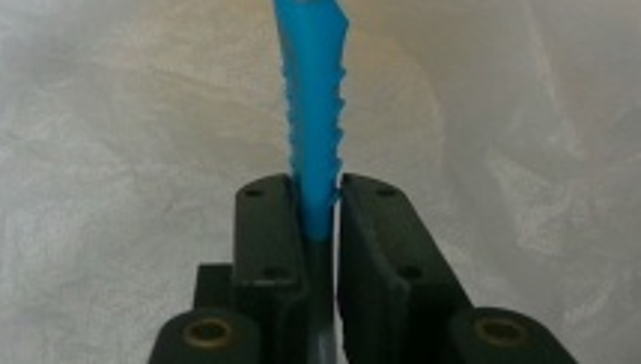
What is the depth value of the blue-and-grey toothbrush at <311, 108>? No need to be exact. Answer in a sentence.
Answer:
The blue-and-grey toothbrush at <311, 108> lies at roughly 0.09 m from the camera.
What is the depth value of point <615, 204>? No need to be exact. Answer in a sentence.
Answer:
Point <615, 204> lies at roughly 0.18 m from the camera.
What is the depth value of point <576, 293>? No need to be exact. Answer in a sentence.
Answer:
Point <576, 293> lies at roughly 0.17 m from the camera.
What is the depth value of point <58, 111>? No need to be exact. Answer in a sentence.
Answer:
Point <58, 111> lies at roughly 0.17 m from the camera.
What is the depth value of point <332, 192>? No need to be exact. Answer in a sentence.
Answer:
Point <332, 192> lies at roughly 0.10 m from the camera.
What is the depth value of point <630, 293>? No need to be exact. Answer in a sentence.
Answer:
Point <630, 293> lies at roughly 0.17 m from the camera.
